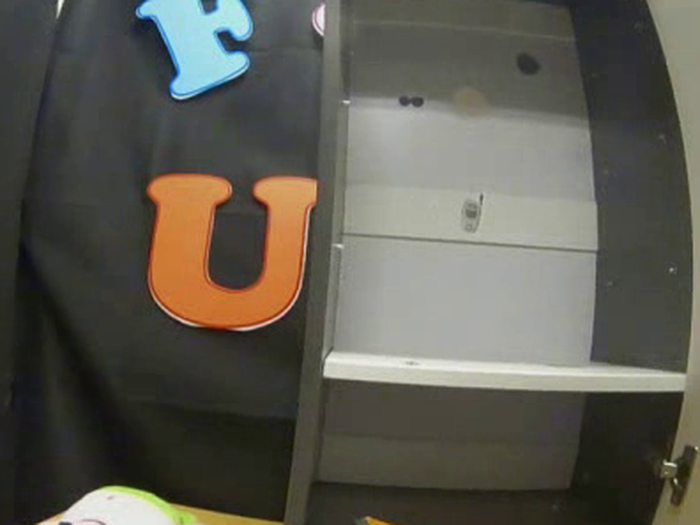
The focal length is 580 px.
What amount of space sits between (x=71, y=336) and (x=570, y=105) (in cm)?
94.3

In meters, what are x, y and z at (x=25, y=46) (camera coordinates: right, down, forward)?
(-0.594, -0.484, 0.877)

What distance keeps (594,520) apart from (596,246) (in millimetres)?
402

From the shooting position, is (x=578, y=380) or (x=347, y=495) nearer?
(x=578, y=380)

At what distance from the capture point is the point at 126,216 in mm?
968

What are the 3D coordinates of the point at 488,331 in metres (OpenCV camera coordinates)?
(0.188, 0.102, 0.738)

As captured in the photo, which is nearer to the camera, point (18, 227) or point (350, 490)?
point (350, 490)

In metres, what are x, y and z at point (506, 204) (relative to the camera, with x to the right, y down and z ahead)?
(0.215, -0.090, 0.748)

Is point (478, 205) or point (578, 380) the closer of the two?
point (578, 380)

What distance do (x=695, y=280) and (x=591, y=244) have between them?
281 mm

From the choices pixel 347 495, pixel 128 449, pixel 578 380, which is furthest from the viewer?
pixel 128 449

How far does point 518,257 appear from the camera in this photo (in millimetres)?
744

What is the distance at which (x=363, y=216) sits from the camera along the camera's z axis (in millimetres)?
755

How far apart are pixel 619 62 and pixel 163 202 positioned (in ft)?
2.56

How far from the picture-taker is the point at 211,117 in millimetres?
992

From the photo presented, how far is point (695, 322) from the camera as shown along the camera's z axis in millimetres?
451

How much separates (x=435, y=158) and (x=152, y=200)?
1.689 ft

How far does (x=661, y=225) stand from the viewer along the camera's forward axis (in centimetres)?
53.0

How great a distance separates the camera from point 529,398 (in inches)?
26.24

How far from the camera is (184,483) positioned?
889 millimetres

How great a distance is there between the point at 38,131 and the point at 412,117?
0.72m

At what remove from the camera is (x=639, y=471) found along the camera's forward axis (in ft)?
1.61

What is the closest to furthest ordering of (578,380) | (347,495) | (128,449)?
(578,380), (347,495), (128,449)
